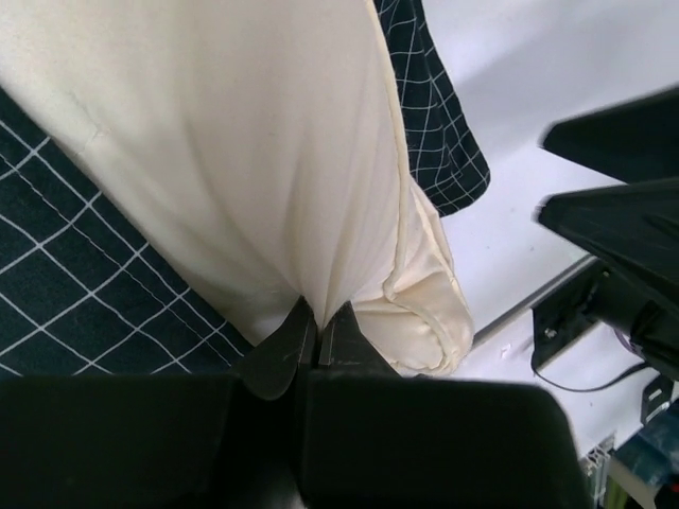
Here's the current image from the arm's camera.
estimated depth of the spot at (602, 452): 79.9 cm
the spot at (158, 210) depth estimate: 14.1 cm
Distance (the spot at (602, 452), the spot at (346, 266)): 92.7 cm
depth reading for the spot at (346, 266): 12.8 cm
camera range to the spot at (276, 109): 13.6 cm
